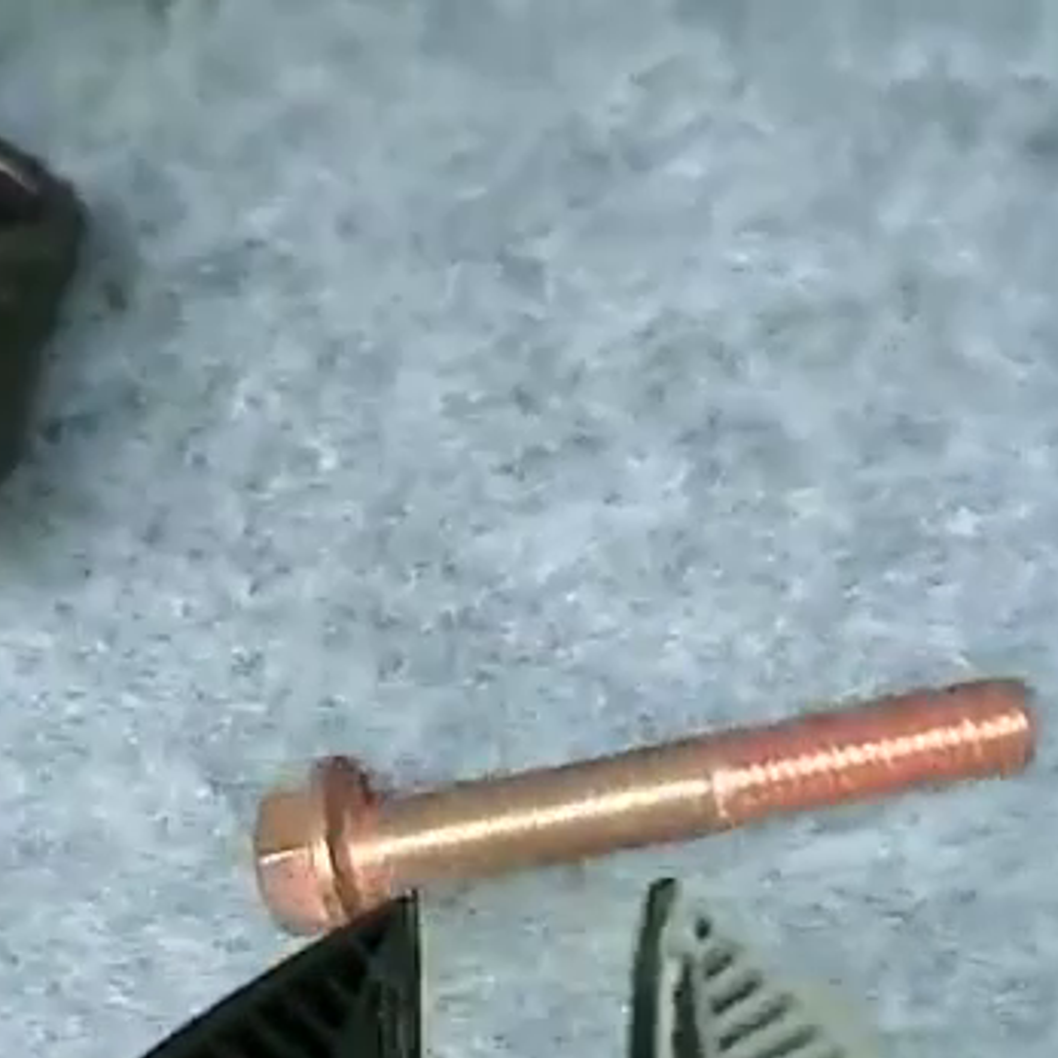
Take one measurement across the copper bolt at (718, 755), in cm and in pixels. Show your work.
Physical size ≈ 7.7 cm
Endpoints: (257, 861), (1021, 686)
Size in the image = sqrt((1021 - 257)^2 + (861 - 686)^2) = 784 px
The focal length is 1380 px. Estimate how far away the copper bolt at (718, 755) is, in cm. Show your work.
Distance = focal length * physical size / size in the image = 1380 * 7.7 / 784 = 13.6 cm
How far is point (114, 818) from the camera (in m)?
0.152
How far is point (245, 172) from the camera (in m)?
0.104
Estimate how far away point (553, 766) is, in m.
0.141
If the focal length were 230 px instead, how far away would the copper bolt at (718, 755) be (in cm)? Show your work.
Distance = focal length * physical size / size in the image = 230 * 7.7 / 784 = 2.3 cm
